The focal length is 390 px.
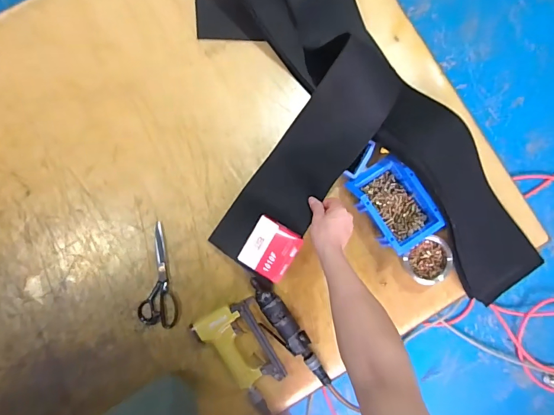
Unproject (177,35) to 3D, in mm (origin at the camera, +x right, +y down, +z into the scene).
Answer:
(-226, -389, 886)

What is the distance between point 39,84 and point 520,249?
1124 millimetres

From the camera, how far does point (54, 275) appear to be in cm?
83.8

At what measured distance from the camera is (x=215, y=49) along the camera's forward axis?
888 mm

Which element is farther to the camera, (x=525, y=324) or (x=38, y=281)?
(x=525, y=324)

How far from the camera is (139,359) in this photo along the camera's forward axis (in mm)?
823

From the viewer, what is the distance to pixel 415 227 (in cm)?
83.7

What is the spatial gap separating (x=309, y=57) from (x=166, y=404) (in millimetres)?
747

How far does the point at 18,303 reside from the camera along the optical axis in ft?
2.709

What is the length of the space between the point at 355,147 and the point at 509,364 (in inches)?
46.14

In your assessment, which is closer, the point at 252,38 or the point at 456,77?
the point at 252,38

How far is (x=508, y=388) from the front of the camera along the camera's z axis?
141.8 centimetres

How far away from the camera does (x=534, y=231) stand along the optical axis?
0.899 meters

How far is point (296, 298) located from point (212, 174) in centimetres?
33.0

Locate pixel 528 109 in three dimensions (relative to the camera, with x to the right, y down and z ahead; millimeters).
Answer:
(979, -383, 1521)

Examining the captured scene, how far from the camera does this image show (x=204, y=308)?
834mm

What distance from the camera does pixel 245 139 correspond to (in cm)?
87.8

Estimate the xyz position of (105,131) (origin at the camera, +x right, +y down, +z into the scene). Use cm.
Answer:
(-37.5, -16.6, 85.4)

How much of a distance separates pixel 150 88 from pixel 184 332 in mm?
533

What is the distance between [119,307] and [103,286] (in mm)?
56

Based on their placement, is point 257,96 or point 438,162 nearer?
point 438,162
